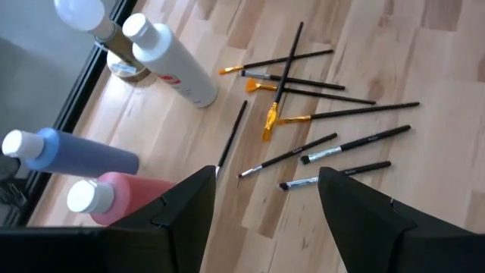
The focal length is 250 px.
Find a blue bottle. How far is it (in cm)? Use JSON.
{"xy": [56, 152], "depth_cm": 26.6}
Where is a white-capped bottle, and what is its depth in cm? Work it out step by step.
Position in the image: (161, 52)
Edges: (156, 74), (183, 46)
Span in the image = √((183 − 156)² + (74 − 46)²) = 39 px
Physical span ≈ 4.4 cm
Distance from the camera = focal length × physical span / span in the image = 250 × 4.4 / 39 = 28.2 cm
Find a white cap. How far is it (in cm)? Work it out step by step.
Position in the image: (92, 194)
Edges: (89, 212), (91, 179)
Span in the image = √((91 − 89)² + (212 − 179)²) = 33 px
Physical span ≈ 2.7 cm
Distance from the camera = focal length × physical span / span in the image = 250 × 2.7 / 33 = 20.5 cm
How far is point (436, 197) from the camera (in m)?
0.27
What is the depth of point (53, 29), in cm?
200.4
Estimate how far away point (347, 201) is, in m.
0.08
